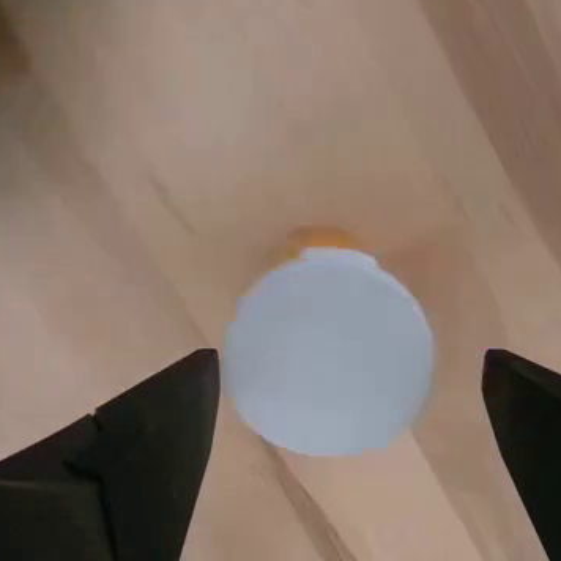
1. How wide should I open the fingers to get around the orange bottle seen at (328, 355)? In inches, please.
1.8 in
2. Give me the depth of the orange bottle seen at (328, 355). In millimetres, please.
108 mm
